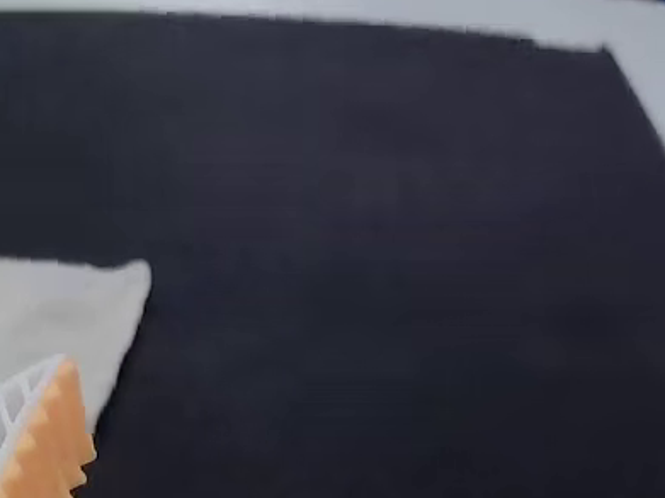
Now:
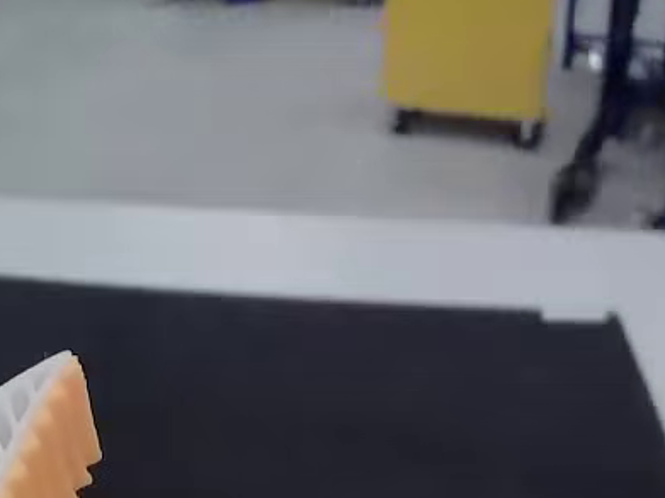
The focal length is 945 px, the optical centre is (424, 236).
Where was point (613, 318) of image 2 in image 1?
[604, 49]
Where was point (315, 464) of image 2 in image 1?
[305, 136]
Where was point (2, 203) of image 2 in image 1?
out of view
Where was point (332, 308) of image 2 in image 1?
[322, 26]
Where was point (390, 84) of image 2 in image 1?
out of view
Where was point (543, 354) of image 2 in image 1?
[536, 67]
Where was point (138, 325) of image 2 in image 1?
[126, 39]
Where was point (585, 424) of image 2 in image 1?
[582, 120]
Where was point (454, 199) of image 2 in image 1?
hidden
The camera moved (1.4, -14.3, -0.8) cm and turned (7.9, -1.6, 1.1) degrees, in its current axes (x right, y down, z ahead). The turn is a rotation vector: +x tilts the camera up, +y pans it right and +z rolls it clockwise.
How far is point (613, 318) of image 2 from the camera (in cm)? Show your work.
In image 1: (604, 49)
Lens distortion: too large to triangulate
Depth by eye ≈ 89.6 cm
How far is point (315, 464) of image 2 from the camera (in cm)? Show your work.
In image 1: (305, 136)
Lens distortion: too large to triangulate
Depth by eye ≈ 65.6 cm
